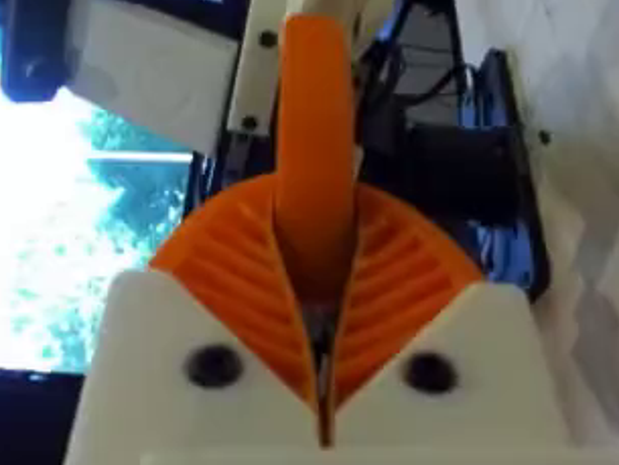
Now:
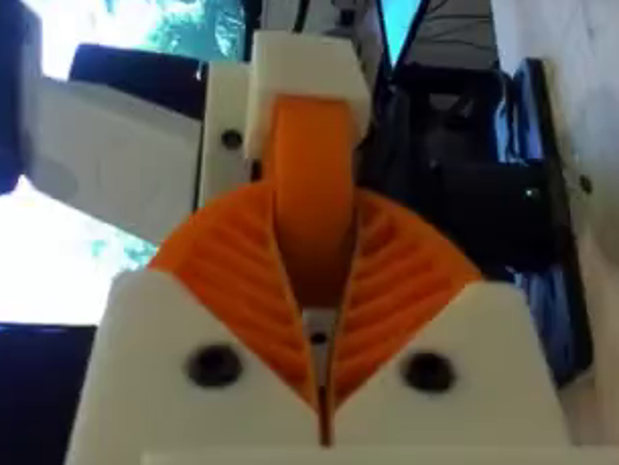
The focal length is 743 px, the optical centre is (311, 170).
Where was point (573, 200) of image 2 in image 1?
[532, 153]
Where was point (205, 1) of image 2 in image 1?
hidden
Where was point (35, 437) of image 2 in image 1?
out of view
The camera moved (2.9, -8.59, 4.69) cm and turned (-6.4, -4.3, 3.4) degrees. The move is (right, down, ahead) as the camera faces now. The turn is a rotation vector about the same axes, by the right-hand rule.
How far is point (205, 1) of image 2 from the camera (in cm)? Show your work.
In image 1: hidden, so can't triangulate
Depth ≈ 324.6 cm
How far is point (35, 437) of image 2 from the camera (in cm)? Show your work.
In image 1: out of view, so can't triangulate
Depth ≈ 192.4 cm
